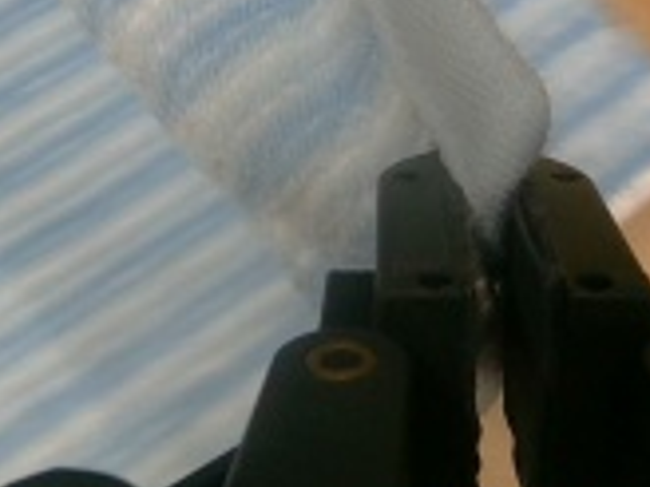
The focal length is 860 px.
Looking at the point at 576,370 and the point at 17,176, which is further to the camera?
the point at 17,176

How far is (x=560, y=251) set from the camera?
0.271 feet

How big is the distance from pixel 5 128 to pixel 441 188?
0.546 feet

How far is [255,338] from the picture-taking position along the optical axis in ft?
0.78

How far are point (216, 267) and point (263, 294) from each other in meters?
0.01

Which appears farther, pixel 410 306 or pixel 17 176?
pixel 17 176

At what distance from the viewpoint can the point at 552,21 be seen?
0.857ft

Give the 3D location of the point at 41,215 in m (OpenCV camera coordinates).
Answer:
(-0.073, -0.008, 0.231)

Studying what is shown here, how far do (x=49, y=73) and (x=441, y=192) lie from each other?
0.17 metres

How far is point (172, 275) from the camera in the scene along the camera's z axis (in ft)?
0.77

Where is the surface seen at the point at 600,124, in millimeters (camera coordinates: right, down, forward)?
(86, -37, 260)

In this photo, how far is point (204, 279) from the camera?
9.31 inches

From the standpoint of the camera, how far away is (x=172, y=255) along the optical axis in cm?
23.6

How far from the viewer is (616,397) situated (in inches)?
3.02

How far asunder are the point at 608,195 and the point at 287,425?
8.43 inches

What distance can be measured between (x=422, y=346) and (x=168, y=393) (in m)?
0.16

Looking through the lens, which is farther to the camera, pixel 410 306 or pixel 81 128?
pixel 81 128

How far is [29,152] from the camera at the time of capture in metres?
0.23

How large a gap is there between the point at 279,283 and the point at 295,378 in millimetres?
168

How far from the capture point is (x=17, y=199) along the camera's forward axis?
9.09 inches

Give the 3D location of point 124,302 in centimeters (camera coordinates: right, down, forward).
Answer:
(-5.2, 1.5, 23.2)
